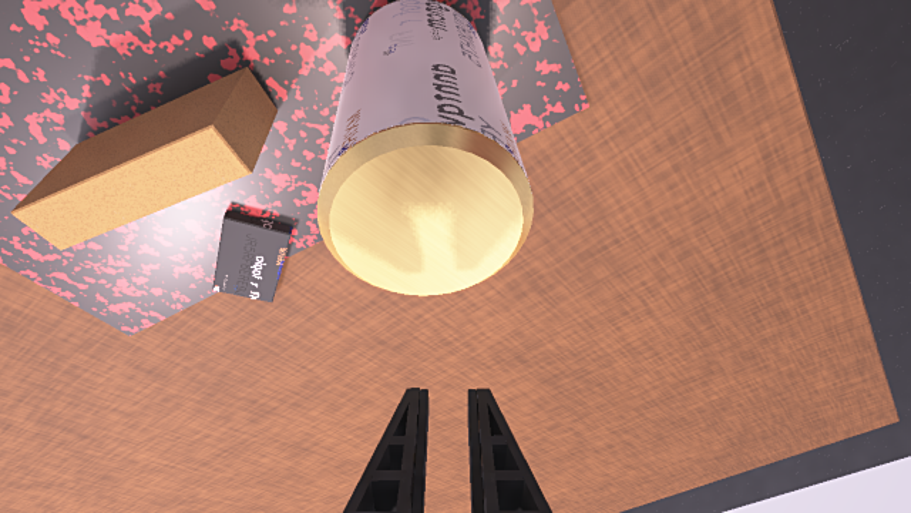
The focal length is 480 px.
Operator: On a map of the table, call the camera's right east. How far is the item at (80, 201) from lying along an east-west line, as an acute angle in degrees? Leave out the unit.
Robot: 21
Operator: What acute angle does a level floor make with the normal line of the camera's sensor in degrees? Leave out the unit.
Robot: 47
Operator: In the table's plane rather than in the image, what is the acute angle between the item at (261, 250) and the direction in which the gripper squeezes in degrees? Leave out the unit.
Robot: 67
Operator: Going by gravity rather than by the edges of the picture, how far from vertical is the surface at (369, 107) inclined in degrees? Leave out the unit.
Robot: 0
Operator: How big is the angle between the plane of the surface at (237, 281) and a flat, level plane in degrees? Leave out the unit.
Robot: 0
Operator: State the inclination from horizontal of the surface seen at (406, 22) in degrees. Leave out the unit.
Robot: 90
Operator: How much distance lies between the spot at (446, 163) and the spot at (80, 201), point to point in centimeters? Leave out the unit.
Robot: 17.2
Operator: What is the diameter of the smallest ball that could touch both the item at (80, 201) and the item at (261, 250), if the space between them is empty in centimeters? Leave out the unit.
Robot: 4.0
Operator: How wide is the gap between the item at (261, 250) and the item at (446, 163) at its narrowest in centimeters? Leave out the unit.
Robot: 9.1
